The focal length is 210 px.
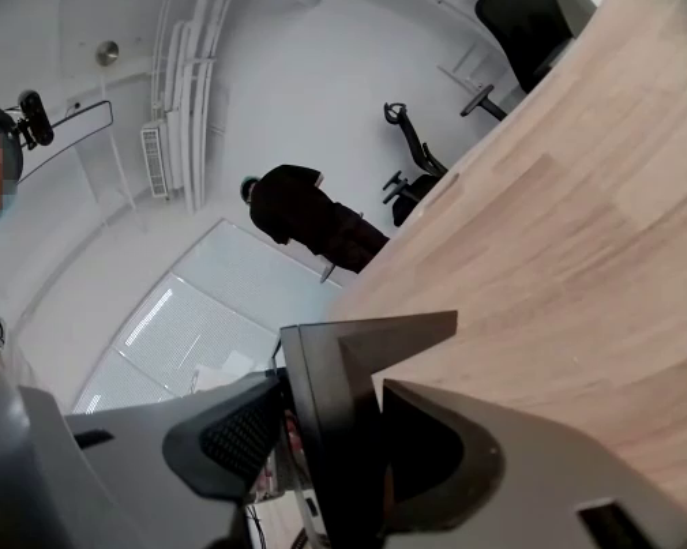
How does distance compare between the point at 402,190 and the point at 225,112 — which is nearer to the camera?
the point at 402,190

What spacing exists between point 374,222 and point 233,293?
1.855 metres

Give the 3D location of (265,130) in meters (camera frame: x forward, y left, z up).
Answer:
(1.909, 0.834, 1.593)

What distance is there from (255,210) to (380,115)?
4.516 feet

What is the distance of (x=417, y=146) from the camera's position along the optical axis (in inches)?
53.07

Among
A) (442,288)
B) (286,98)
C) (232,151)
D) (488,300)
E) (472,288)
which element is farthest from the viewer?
(232,151)

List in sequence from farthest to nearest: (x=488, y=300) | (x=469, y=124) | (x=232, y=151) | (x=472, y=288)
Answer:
(x=232, y=151), (x=469, y=124), (x=472, y=288), (x=488, y=300)

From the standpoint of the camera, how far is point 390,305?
0.348 meters

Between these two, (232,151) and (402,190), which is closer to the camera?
(402,190)

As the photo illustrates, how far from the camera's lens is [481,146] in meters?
0.312

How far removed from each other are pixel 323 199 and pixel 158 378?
89.25 inches

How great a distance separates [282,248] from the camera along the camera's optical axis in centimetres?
287.3

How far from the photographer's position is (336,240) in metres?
1.327

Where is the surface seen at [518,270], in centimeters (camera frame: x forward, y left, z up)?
(15.0, -15.1, 0.4)

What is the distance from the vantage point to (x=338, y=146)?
186.0 centimetres

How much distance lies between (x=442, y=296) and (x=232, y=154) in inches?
114.73

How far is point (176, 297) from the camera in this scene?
6.283 feet

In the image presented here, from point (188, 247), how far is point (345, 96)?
8.122 ft

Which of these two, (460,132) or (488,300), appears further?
(460,132)

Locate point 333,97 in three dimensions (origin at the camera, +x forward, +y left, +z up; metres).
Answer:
(1.552, 0.070, 1.614)

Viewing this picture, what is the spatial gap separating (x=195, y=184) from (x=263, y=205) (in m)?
1.809

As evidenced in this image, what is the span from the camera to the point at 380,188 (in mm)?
2028

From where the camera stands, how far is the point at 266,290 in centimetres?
249.5
